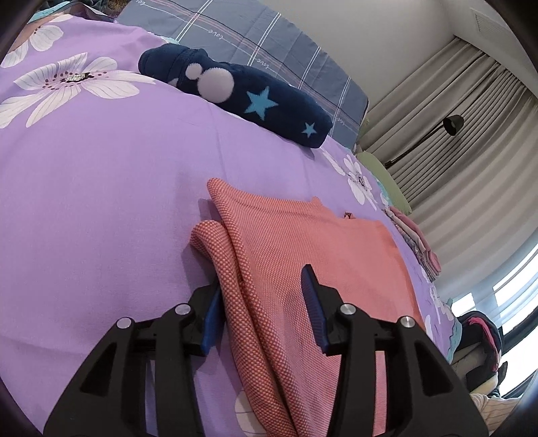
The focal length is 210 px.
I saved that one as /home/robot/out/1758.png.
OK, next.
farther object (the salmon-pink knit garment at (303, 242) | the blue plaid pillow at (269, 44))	blue plaid pillow
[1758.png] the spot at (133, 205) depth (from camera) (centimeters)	10.1
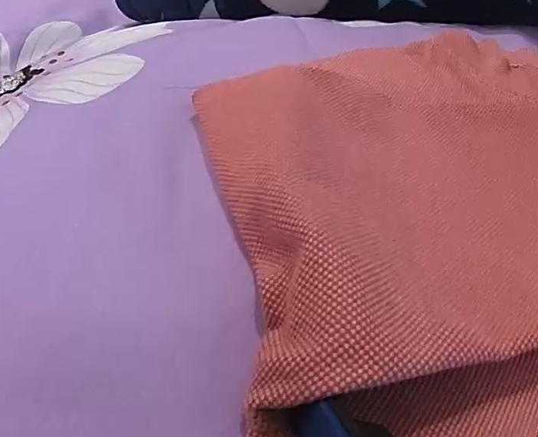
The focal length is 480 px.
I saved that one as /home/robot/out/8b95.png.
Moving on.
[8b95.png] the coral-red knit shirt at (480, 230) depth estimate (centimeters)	15.9
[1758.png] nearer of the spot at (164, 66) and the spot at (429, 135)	spot at (164, 66)
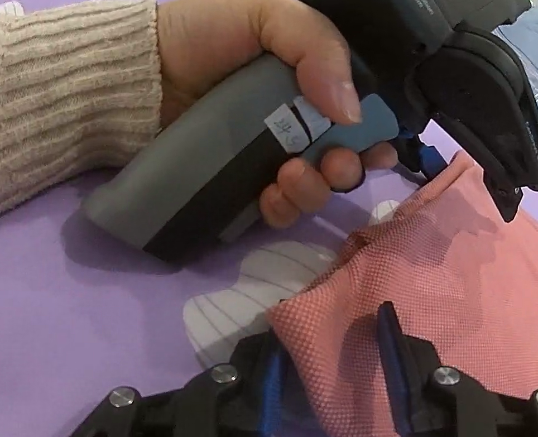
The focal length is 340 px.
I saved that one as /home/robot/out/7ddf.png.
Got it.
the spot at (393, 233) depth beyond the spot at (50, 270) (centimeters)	3.9
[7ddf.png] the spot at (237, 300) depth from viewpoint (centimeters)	11.6
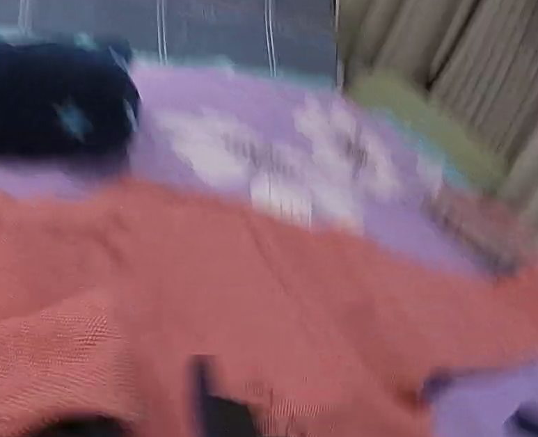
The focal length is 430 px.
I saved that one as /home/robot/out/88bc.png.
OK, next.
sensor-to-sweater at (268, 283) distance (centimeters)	28.3
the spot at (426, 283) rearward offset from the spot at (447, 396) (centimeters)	10.1
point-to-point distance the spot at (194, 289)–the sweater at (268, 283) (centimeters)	5.6
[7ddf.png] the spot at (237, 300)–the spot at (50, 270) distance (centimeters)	6.6
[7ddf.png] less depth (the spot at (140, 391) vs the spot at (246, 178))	spot at (140, 391)
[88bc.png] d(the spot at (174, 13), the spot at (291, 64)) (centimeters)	35.3
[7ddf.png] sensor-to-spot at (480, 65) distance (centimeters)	8.8
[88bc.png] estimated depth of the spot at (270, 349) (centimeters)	24.2
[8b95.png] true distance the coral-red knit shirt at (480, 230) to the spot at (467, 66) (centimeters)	11.7
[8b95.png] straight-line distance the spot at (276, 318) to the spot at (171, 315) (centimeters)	3.3
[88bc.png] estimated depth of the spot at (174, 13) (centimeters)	89.7
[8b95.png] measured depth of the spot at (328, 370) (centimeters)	11.1
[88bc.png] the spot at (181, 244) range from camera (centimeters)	26.8
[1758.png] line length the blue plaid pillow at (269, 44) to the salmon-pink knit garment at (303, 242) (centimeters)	95.1
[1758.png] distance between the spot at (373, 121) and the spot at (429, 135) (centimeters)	51.0
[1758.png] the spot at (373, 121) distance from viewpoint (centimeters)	144.4
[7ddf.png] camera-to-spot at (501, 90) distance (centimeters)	9.0
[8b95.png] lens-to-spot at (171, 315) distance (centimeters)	14.0
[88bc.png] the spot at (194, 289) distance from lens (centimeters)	24.8
